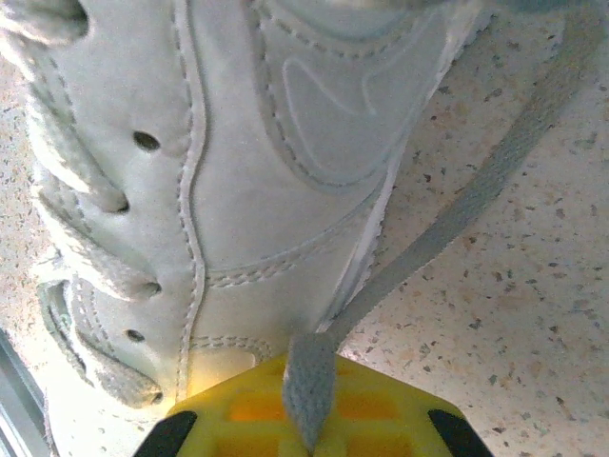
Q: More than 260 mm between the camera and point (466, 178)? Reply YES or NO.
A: NO
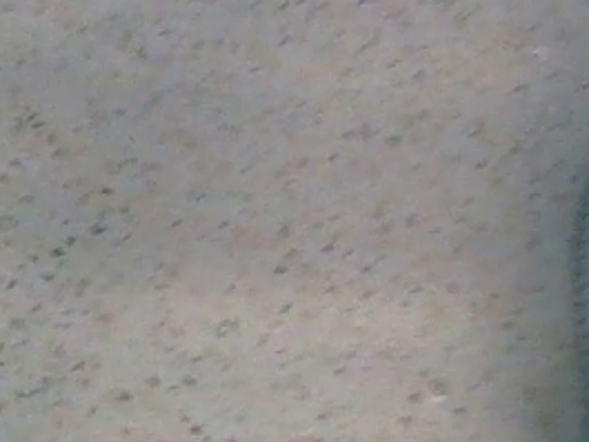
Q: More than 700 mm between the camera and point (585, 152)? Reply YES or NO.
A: NO
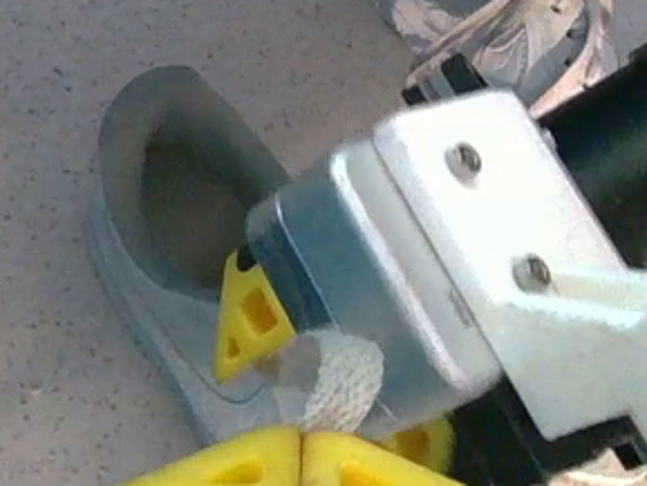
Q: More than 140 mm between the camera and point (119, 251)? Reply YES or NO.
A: YES
